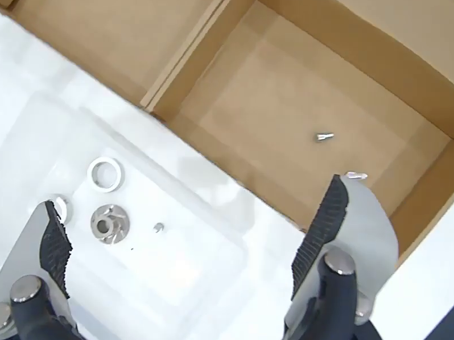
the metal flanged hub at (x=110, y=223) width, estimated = 0.05 meters
